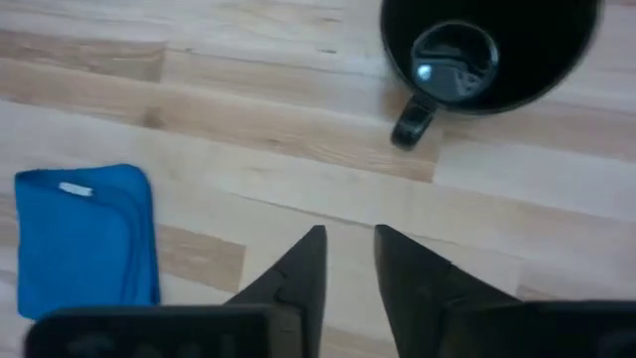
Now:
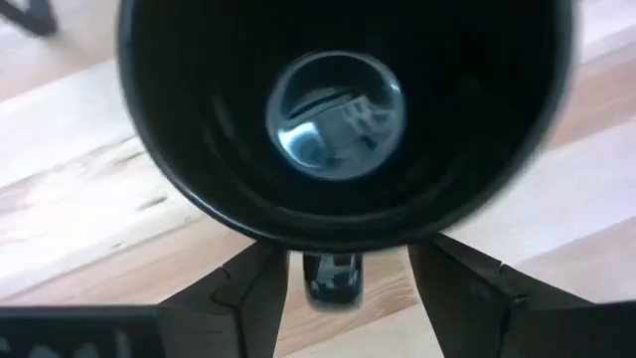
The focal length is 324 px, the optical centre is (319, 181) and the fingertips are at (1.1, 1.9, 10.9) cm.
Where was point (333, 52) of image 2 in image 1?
[473, 25]
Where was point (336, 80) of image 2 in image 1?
[463, 44]
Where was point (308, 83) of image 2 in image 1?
[445, 39]
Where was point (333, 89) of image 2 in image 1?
[458, 50]
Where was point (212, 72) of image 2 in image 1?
out of view
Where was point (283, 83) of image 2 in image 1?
[435, 28]
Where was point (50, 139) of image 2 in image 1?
out of view
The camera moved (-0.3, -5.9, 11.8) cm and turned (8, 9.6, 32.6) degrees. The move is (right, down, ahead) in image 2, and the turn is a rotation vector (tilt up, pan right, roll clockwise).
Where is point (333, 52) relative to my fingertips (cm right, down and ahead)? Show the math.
In image 1: (473, 25)
Lens distortion: small
Without the rotation = (473, 25) rotated by (-8, -9.6, -32.6) degrees = (323, 43)
Disparity in x = 323 - 333 = -10 px
Pixels from centre = 323 - 319 = 4 px
Depth = (focal length × move right - pixels from centre × move ahead) / disparity = (324 × (-0.3) - 4 × 11.8) / (-10) = (-97.2 - 47.2) / (-10) = -144.4 / (-10) = 14.4 cm
Right of the camera = (x - centre x) × depth / focal length = (333 - 319) × 14.4 / 324 = 0.6 cm
Down from the camera = (y - centre y) × depth / focal length = (52 - 181) × 14.4 / 324 = -5.7 cm
Offset = (right, down, depth) - fingertips = (0.6, -5.7, 14.4) - (1.1, 1.9, 10.9) = (-0.5, -7.6, 3.5) cm
Is that point where the fingertips would close? no
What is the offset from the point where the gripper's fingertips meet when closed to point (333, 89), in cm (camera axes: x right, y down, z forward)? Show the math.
In image 1: (458, 50)
Lens distortion: small, but there's too little parallax to triangulate reliably
Depth by eye ≈ 15.0 cm
Right of the camera = (x - centre x) × depth / focal length = (333 - 319) × 15.0 / 324 = 0.6 cm
Down from the camera = (y - centre y) × depth / focal length = (89 - 181) × 15.0 / 324 = -4.3 cm
Offset = (right, down, depth) - fingertips = (0.6, -4.3, 15.0) - (1.1, 1.9, 10.9) = (-0.5, -6.2, 4.1) cm
Is that point where the fingertips would close? no
